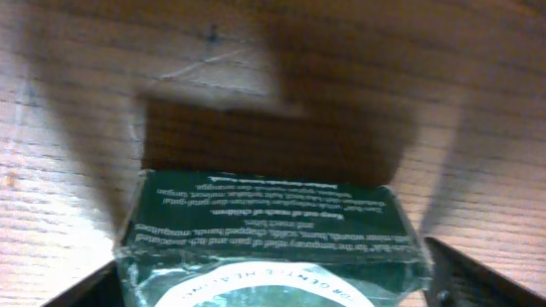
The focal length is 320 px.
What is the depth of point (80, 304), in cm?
6.5
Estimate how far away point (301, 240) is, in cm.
6.4
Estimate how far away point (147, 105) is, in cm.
6.8
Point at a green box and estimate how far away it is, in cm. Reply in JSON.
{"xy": [270, 247], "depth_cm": 6.2}
